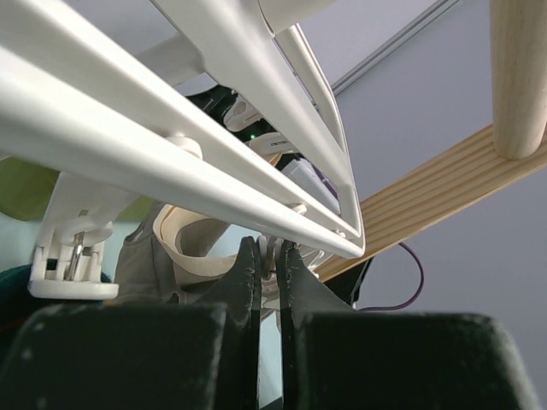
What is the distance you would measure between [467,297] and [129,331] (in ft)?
2.82

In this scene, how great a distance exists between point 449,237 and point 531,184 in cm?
19.6

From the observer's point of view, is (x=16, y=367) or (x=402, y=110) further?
(x=402, y=110)

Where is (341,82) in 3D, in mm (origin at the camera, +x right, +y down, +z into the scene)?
(168, -343, 921)

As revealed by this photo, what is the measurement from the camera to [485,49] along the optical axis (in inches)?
30.70

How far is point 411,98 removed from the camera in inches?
33.65

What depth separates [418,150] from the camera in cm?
83.1

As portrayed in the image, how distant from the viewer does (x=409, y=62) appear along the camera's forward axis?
867 mm

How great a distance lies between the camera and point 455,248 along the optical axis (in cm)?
77.1

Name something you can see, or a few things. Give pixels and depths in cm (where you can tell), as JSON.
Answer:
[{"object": "small white peg", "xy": [272, 249], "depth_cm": 13.1}, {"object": "white hanger", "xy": [171, 162]}]

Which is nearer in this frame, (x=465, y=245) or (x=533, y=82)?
(x=533, y=82)

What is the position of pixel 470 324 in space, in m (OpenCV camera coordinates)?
(0.019, 0.012, 0.034)

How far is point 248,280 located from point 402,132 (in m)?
0.85

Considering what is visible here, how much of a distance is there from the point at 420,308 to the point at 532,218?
0.31 metres

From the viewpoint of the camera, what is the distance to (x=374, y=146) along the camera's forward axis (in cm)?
88.9

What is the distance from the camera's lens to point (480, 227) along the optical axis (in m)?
0.75

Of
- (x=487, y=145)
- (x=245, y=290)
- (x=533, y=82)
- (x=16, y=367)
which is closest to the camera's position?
(x=16, y=367)

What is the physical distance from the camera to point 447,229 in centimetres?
78.4
